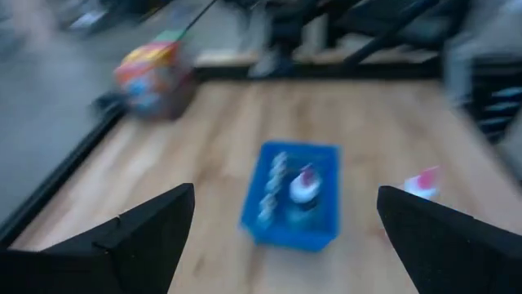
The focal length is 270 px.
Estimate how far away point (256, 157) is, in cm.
47.2
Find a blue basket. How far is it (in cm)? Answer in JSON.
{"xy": [278, 233], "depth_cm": 31.4}
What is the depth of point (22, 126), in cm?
215.0
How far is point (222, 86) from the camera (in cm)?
66.5
